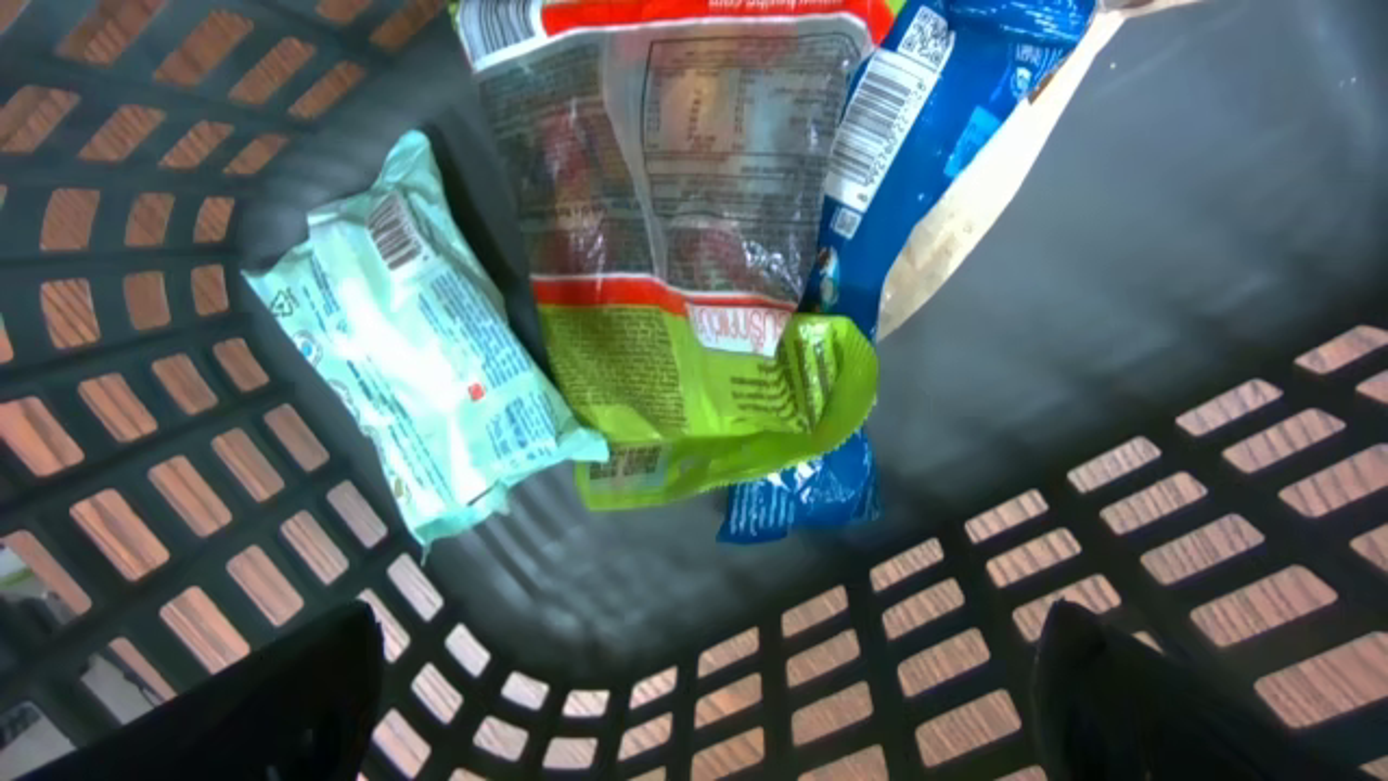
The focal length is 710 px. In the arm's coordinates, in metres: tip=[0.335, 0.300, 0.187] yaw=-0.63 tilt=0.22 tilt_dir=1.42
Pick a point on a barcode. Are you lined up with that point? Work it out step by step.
Barcode: at (387, 224)
Going straight down, the gripper lands at: (732, 415)
Offset right in the picture ~ -0.116 m
Offset up in the picture ~ 0.050 m
Picture right, in the arm's axes = (cos(yaw), sin(yaw)) = (cos(-0.63), sin(-0.63)) = (0.808, -0.589)
Picture up, in the arm's axes = (-sin(yaw), cos(yaw)) = (0.589, 0.808)
Move = offset right * picture right + offset up * picture up = -0.116 * (0.808, -0.589) + 0.050 * (0.589, 0.808) = (-0.064, 0.109) m
Goal = tip + move = (0.335, 0.300) + (-0.064, 0.109) = (0.271, 0.409) m
Length of the move = sqrt((-0.064)**2 + 0.109**2) = 0.126 m
Lined up (within 0.02 m)? 0.126 >= 0.02, so no
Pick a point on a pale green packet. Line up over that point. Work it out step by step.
Pale green packet: at (378, 293)
Going straight down, the gripper lands at: (732, 415)
Offset right in the picture ~ -0.119 m
Offset up in the picture ~ 0.029 m
Picture right, in the arm's axes = (cos(yaw), sin(yaw)) = (cos(-0.63), sin(-0.63)) = (0.808, -0.589)
Picture up, in the arm's axes = (-sin(yaw), cos(yaw)) = (0.589, 0.808)
Move = offset right * picture right + offset up * picture up = -0.119 * (0.808, -0.589) + 0.029 * (0.589, 0.808) = (-0.079, 0.094) m
Goal = tip + move = (0.335, 0.300) + (-0.079, 0.094) = (0.256, 0.394) m
Length of the move = sqrt((-0.079)**2 + 0.094**2) = 0.123 m
Lined up to begin with (within 0.02 m)? 0.123 >= 0.02, so no
